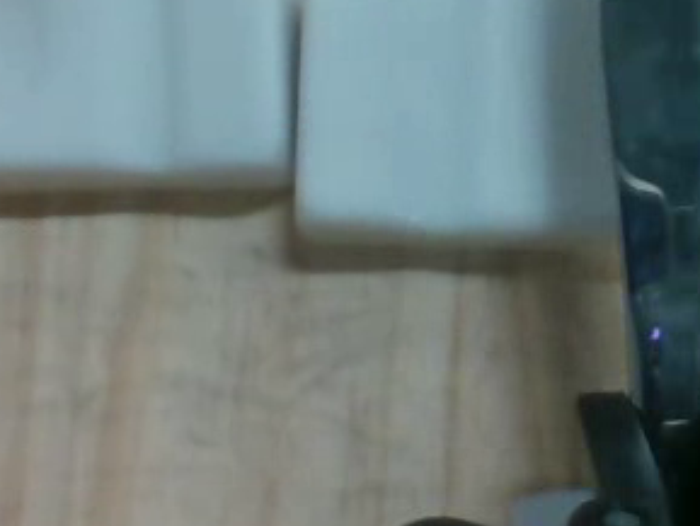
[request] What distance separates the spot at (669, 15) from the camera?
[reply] 17 centimeters
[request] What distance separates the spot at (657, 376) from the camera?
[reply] 17 centimeters
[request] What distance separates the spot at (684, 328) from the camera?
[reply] 17 centimeters
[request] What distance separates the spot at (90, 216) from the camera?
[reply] 26 centimeters
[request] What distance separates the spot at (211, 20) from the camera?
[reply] 24 centimeters
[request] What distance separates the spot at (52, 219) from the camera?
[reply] 26 centimeters
